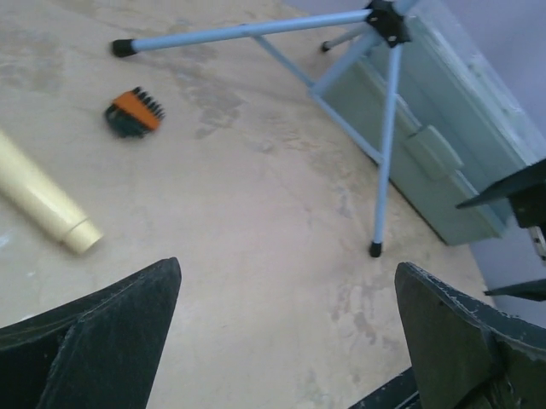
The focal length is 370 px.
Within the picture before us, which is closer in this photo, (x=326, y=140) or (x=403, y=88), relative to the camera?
(x=403, y=88)

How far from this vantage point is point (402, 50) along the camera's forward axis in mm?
545

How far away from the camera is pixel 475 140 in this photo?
1.852 ft

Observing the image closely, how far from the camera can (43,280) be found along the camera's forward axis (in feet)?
1.05

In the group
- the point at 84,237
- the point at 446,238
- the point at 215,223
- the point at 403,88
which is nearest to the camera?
the point at 84,237

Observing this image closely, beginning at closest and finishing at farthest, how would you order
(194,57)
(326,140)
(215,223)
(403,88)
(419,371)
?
1. (419,371)
2. (215,223)
3. (194,57)
4. (403,88)
5. (326,140)

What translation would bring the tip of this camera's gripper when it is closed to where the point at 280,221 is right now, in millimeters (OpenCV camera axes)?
(5, -2, 342)

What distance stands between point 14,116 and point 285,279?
12.73 inches

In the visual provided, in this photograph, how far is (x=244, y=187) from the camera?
481mm

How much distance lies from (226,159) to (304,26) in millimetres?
188

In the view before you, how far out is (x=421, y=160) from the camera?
60.3 centimetres

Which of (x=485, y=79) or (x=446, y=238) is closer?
(x=485, y=79)

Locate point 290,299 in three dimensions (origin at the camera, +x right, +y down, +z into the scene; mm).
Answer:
(22, 116, 448)

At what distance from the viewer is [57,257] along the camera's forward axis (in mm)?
331

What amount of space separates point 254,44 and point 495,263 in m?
0.68

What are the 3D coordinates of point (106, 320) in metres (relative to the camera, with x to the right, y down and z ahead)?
(-0.041, 0.029, 0.095)

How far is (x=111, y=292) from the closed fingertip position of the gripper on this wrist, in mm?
66

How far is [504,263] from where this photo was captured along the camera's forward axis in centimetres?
76.0

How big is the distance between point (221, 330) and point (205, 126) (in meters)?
0.26

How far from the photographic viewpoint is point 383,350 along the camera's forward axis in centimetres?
49.9

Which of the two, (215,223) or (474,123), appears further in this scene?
(474,123)

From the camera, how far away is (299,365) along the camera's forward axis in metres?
0.42

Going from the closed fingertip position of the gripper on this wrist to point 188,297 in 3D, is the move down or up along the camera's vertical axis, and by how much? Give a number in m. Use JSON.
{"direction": "down", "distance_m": 0.070}

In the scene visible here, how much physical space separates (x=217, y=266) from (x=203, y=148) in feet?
0.49

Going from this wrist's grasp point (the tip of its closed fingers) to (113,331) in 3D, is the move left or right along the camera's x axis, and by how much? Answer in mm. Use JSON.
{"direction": "left", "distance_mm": 47}

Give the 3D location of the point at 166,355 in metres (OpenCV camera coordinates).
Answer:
(-0.097, 0.139, 0.346)

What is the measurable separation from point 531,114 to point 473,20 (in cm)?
25.6
